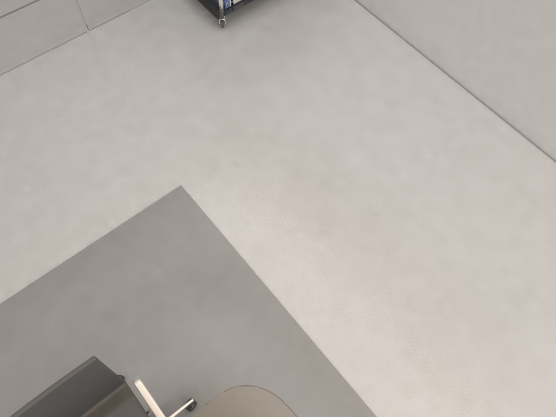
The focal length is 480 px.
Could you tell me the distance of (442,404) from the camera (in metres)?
2.58

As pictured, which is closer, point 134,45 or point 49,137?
point 49,137

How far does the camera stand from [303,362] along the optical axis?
104 inches

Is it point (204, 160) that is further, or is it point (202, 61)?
point (202, 61)

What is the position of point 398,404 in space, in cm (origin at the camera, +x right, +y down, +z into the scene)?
(64, 104, 257)

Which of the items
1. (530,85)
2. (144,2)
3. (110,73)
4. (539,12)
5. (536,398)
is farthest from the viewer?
(144,2)

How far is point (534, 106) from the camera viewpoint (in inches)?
126

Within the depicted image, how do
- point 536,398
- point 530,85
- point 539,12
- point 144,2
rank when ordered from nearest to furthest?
point 536,398
point 539,12
point 530,85
point 144,2

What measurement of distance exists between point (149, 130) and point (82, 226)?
790 mm

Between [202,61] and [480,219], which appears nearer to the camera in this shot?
[480,219]

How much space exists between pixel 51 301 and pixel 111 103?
143cm

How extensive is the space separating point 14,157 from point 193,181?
1.19m

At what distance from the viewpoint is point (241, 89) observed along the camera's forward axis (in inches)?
137

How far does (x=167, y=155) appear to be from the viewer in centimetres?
321

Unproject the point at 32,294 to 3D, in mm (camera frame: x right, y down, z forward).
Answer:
(-1403, 492, 2755)

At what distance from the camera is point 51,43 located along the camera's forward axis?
11.6ft

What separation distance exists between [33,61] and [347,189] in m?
2.47

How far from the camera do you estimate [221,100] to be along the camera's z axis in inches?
135

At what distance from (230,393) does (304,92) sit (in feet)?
7.47

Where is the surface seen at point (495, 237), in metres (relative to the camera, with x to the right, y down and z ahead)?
(1.37, 0.18, 3.03)

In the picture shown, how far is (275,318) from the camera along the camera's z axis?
2743 millimetres

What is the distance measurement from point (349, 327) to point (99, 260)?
152 centimetres

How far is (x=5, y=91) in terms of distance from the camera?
3398 mm
